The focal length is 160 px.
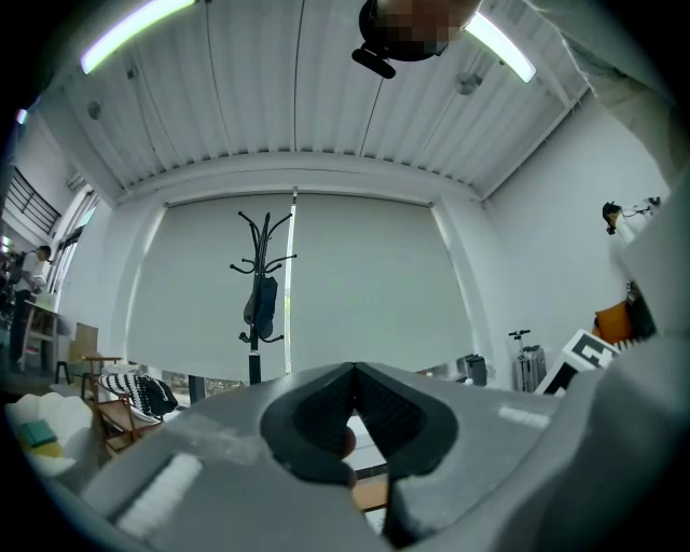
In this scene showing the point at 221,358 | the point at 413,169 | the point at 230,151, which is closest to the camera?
the point at 221,358

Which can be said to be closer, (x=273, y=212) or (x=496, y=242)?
(x=273, y=212)

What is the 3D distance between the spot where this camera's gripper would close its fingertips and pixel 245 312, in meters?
0.81

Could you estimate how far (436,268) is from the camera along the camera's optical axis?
158.3cm

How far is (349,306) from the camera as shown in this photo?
4.227 feet

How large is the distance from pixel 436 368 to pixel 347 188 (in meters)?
2.21

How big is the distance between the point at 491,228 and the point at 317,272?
8.016 ft

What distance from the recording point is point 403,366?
46.75 inches

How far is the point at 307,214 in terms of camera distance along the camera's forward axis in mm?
1548

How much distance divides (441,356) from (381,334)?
2.047 ft

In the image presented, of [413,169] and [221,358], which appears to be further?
[413,169]

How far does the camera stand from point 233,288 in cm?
116.9

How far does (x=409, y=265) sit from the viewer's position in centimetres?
152.9

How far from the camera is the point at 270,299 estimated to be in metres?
0.67

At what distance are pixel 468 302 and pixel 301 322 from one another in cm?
163.8

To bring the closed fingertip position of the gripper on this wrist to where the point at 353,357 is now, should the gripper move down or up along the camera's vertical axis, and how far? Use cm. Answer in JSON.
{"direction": "down", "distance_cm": 52.7}

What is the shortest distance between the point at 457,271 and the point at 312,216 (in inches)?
65.82

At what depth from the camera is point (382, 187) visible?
5.647ft

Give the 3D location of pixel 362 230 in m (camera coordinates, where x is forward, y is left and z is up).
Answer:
(1.583, -0.144, 0.504)

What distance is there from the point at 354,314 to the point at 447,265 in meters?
1.20

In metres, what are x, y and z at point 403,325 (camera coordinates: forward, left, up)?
(1.307, -0.467, -0.379)

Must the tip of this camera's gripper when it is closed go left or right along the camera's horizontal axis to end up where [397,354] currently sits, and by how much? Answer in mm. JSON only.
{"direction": "right", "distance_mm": 385}

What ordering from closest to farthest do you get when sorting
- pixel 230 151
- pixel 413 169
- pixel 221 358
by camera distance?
pixel 221 358 → pixel 230 151 → pixel 413 169

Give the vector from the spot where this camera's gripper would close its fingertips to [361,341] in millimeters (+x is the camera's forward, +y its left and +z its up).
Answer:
(1097, -94, -418)

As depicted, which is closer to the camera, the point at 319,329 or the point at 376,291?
the point at 319,329

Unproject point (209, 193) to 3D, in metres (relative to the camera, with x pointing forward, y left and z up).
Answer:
(1.392, 1.588, 0.996)

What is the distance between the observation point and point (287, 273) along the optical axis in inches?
51.04
